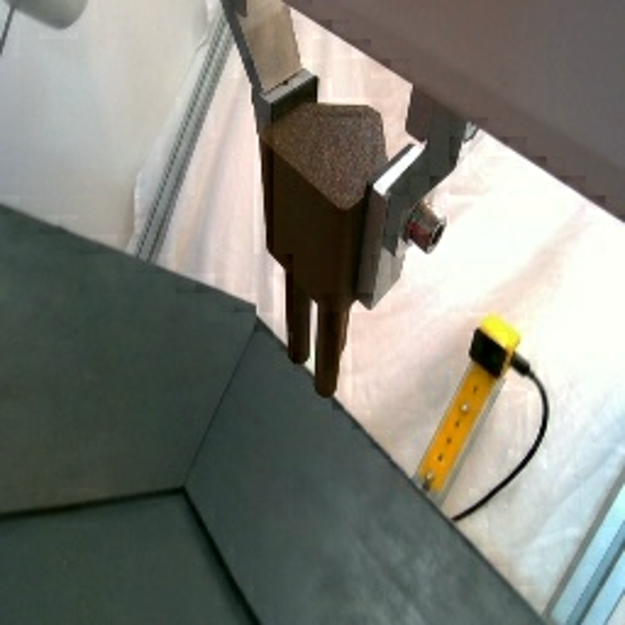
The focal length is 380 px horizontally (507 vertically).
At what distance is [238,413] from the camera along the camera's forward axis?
1.682ft

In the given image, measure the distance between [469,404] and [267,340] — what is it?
29.2cm

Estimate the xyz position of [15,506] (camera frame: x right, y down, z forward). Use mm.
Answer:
(-246, 122, 322)

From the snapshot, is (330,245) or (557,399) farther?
(557,399)

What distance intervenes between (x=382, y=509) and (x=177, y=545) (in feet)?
0.74

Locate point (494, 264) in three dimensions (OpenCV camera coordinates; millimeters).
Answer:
(270, -54, 542)

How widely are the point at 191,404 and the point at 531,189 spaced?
1.689 feet

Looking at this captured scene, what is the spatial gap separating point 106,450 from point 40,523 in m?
0.07

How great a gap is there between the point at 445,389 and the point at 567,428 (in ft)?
0.50

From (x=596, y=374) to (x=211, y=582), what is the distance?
46.7cm

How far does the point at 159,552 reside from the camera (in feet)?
1.26

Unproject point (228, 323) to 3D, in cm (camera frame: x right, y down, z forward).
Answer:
(-11.3, 0.9, 56.1)

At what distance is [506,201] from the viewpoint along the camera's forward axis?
0.55 meters

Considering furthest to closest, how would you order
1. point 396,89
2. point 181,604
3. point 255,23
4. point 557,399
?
point 396,89
point 557,399
point 181,604
point 255,23

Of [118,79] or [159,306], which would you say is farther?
[118,79]

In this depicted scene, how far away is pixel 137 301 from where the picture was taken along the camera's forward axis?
0.45 metres

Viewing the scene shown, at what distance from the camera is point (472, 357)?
46.8 centimetres

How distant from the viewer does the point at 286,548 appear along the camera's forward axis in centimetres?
41.1

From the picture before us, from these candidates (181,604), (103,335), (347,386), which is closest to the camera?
(181,604)

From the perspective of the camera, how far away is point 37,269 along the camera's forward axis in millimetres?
366

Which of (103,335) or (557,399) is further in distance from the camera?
(557,399)

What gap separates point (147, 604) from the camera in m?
0.34

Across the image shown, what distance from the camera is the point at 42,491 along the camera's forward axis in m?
0.34
